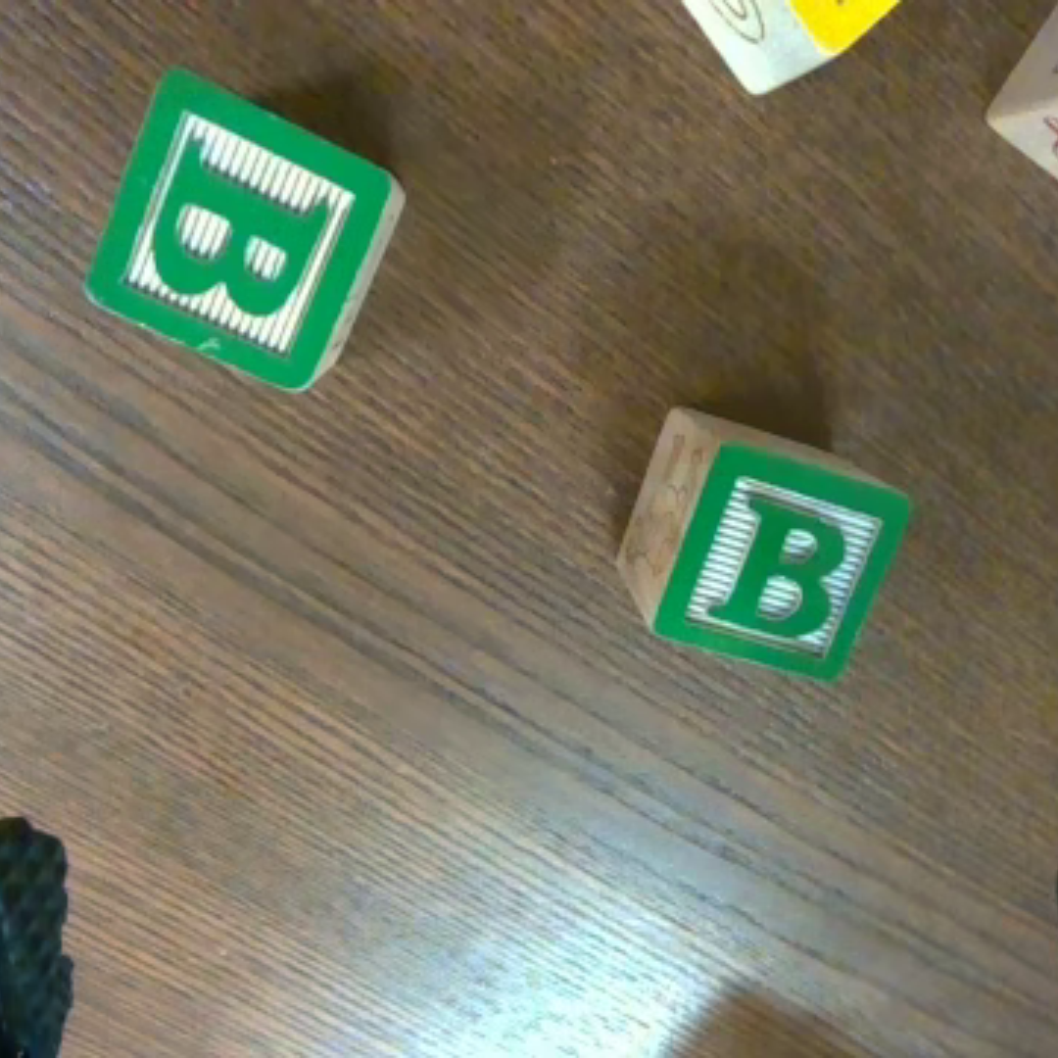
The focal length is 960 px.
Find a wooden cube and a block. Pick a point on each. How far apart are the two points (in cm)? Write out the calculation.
Wooden cube: pixel (797, 45), depth ≈ 12.2 cm
Block: pixel (248, 233), depth ≈ 11.8 cm
Difference in the image plane ≈ 7.4 cm
Depth difference = 12.2 - 11.8 = 0.4 cm
Total distance = sqrt(difference in the image plane^2 + depth difference^2) = sqrt(7.4^2 + 0.4^2) = 7.4 cm
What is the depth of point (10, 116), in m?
0.14
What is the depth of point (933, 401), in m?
0.16
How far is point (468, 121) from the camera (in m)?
0.14
